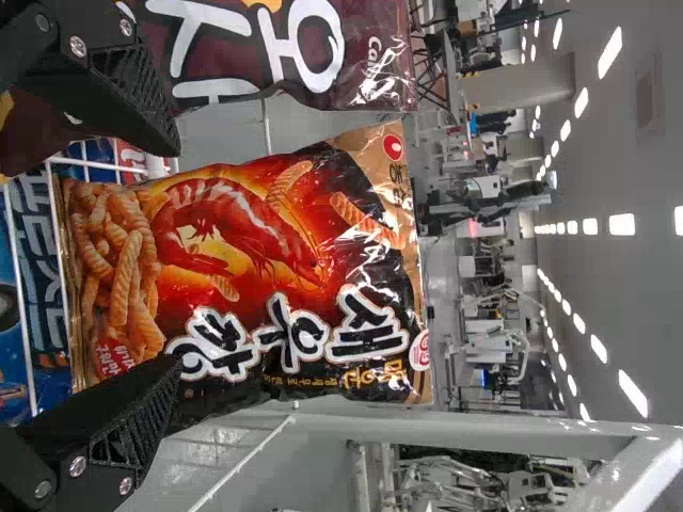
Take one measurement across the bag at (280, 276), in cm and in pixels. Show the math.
Real span ≈ 20.4 cm
Endpoints: (70, 299), (418, 261)
Span in pixels = √((418 − 70)² + (299 − 261)²) = 350 px
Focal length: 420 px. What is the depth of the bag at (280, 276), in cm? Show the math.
Depth = focal length × real span / span in pixels = 420 × 20.4 / 350 = 24.5 cm
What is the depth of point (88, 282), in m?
0.232
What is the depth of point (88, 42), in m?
0.107
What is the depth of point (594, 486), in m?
0.178
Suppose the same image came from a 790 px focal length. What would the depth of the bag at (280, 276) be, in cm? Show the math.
Depth = focal length × real span / span in pixels = 790 × 20.4 / 350 = 46.0 cm
